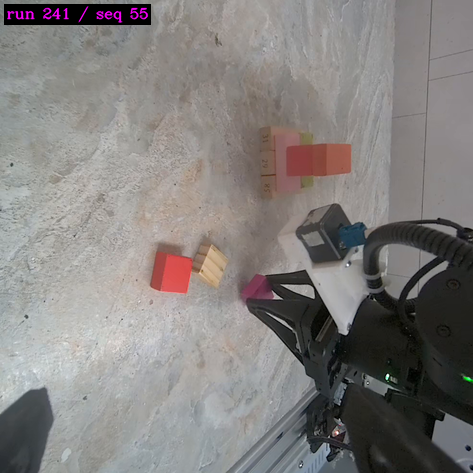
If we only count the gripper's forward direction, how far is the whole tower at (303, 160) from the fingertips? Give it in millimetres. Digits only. 302
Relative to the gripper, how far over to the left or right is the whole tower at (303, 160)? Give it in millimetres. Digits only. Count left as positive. -126
